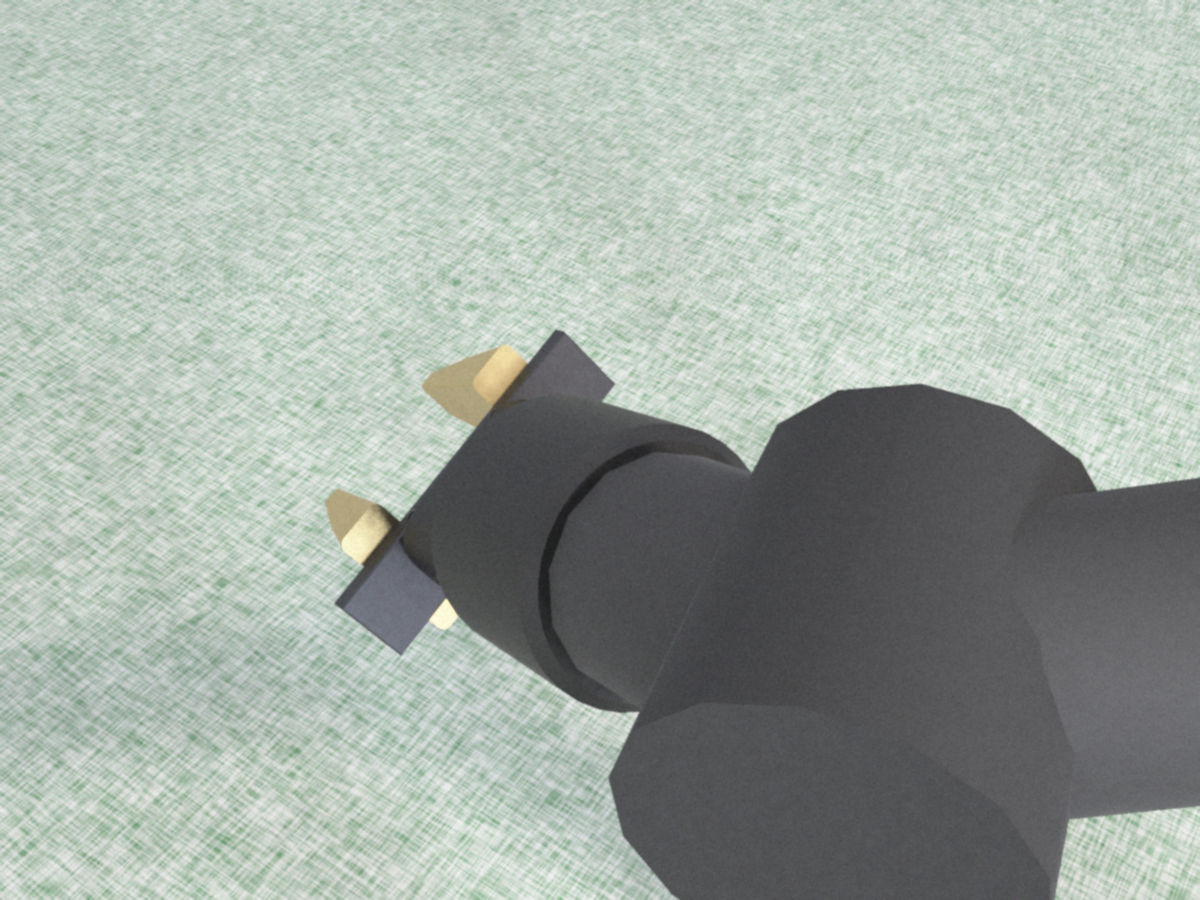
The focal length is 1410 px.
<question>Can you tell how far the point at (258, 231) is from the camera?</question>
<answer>Around 1120 mm.</answer>
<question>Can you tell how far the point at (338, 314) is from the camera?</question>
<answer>Around 1047 mm.</answer>
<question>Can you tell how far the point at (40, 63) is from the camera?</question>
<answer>Around 1301 mm.</answer>
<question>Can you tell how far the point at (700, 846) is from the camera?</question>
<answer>Around 223 mm.</answer>
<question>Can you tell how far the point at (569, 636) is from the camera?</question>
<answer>Around 281 mm.</answer>
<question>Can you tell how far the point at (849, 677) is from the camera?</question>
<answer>Around 195 mm.</answer>
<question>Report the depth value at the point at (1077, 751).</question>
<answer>Around 210 mm.</answer>
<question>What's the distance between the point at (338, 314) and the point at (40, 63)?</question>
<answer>Around 484 mm.</answer>
